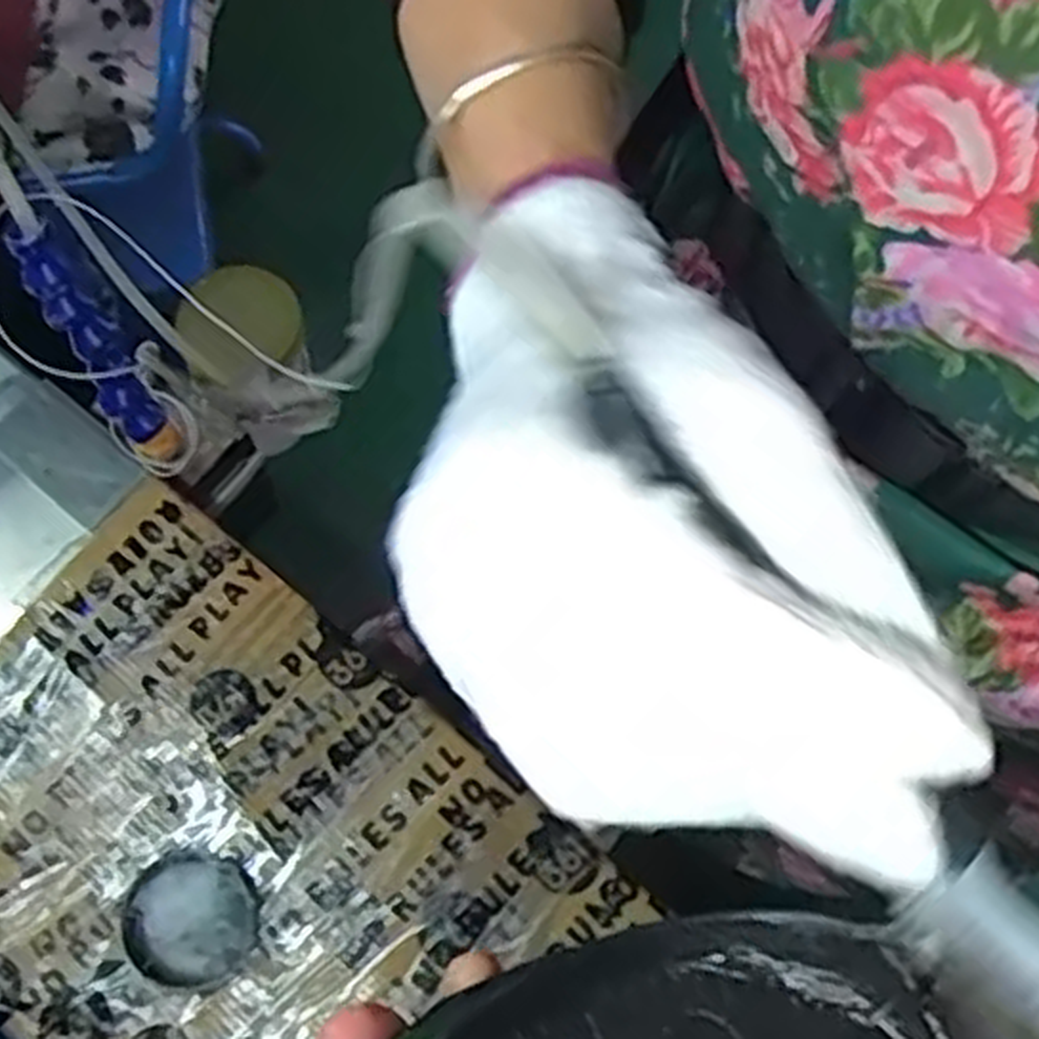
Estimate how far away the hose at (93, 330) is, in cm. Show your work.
Edges: (18, 227), (165, 462)
True size: about 13.9 cm
Size in the image = sqrt((165 - 18)^2 + (462 - 227)^2) = 277 px
Focal length: about 1150 px
Depth = focal length * true size / size in the image = 1150 * 13.9 / 277 = 57.7 cm
